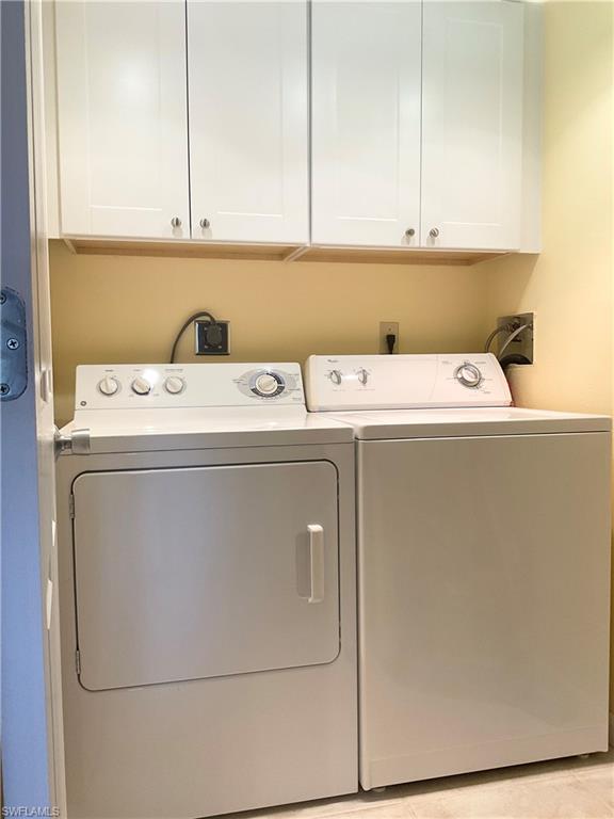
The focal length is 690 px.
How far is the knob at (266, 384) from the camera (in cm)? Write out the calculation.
Edge pixels: (254, 385), (282, 385)
Actual span ≈ 8.1 cm
Span in pixels = 282 − 254 = 28 px
Distance = focal length × actual span / span in pixels = 690 × 8.1 / 28 = 199.6 cm
